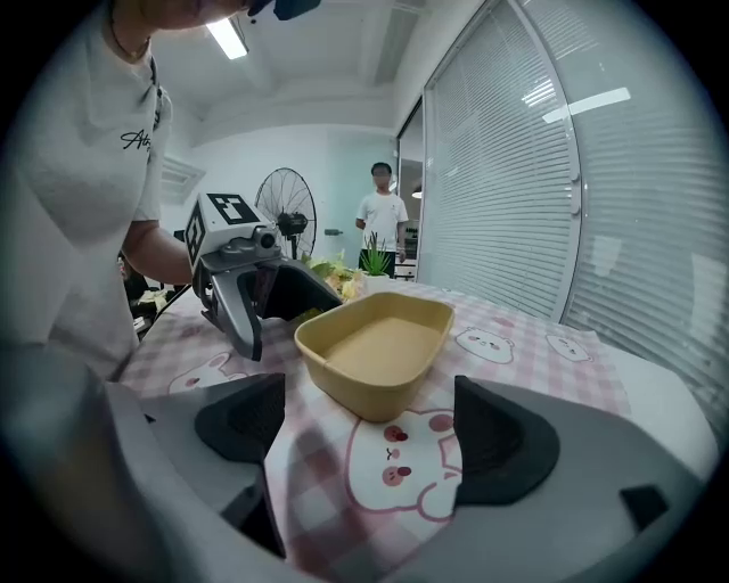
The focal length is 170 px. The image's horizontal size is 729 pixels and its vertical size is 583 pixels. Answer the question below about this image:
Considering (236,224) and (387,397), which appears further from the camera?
(236,224)

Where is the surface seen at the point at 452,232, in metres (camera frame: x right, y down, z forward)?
(0.497, -0.347, 0.915)

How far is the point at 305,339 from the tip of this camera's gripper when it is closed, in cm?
6.9

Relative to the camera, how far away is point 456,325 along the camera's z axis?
0.257 meters

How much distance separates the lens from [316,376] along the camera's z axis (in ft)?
0.416

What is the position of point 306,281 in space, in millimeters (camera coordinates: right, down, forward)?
(-75, -13, 208)

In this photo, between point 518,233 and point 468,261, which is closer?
point 518,233

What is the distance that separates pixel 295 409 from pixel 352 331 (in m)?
0.114

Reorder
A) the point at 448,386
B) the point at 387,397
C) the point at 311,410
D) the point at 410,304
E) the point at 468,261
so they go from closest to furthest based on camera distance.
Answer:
1. the point at 387,397
2. the point at 311,410
3. the point at 448,386
4. the point at 410,304
5. the point at 468,261

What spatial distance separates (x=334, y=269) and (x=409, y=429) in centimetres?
28.1

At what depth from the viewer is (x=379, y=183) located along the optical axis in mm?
1415

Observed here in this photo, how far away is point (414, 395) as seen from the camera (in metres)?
0.119

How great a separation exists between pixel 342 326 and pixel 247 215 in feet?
0.562

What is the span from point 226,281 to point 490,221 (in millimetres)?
881

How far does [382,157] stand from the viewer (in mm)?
1832

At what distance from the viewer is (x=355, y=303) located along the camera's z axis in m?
0.213

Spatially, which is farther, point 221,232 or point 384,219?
point 384,219

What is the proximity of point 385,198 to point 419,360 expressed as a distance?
5.183 feet

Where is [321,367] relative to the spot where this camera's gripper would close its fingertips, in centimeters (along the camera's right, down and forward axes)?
(-2.4, -0.2, 0.4)

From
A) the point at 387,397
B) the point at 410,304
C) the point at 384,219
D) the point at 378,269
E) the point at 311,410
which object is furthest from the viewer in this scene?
the point at 384,219

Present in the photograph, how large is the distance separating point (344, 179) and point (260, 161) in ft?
3.819

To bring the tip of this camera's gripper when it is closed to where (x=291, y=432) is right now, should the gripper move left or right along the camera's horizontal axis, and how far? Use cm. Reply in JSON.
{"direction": "left", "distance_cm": 4.7}

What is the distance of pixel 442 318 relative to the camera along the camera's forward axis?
20.8 centimetres

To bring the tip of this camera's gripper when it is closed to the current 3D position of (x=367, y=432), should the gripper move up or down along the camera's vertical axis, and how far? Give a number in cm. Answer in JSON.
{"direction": "down", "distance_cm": 4.4}

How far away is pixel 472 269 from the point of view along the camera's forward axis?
2.531 ft

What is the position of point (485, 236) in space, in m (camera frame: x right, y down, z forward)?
(0.531, -0.252, 0.665)

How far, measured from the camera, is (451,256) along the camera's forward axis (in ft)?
3.081
